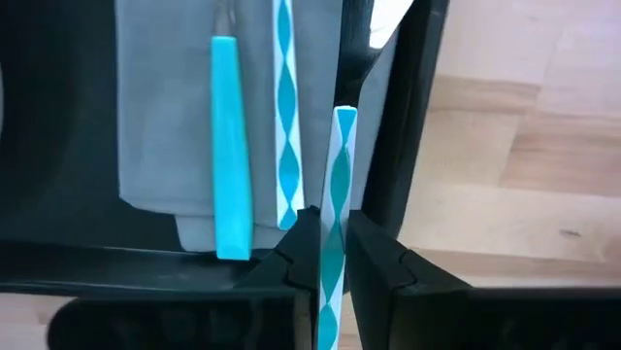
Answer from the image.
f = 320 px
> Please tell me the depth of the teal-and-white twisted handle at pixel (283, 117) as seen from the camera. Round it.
about 0.14 m
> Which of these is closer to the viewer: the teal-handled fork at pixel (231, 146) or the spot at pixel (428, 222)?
the teal-handled fork at pixel (231, 146)
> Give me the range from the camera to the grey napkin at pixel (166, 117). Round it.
about 0.15 m
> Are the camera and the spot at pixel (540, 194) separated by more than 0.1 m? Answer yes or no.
yes
